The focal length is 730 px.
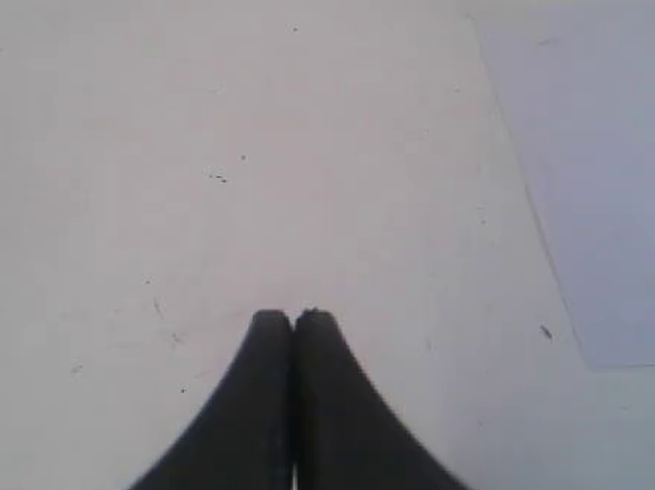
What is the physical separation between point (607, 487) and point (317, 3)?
0.282 meters

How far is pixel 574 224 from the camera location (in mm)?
290

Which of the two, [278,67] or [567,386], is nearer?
[567,386]

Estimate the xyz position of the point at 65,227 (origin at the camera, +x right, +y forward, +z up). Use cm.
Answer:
(-10.9, 30.3, 0.7)

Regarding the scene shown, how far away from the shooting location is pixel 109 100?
355 millimetres

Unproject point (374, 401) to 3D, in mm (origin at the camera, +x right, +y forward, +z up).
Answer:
(6, 92, -19)

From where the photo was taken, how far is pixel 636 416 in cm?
24.2

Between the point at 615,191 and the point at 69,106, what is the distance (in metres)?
0.252

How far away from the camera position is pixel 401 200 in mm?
302

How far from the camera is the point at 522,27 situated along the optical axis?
1.228 ft

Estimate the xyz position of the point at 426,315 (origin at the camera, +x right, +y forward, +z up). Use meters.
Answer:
(0.035, 0.268, -0.025)

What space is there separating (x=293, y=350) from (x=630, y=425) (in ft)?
0.570

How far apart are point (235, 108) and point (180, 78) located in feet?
0.134

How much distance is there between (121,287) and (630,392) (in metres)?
0.180

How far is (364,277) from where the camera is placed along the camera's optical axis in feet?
0.915

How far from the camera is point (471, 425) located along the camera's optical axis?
24.2cm

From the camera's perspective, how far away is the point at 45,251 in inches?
11.62

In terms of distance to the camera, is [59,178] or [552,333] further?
[59,178]

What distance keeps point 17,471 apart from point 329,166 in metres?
0.165

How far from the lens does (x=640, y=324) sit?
0.859 ft

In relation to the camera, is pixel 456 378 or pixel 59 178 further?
pixel 59 178
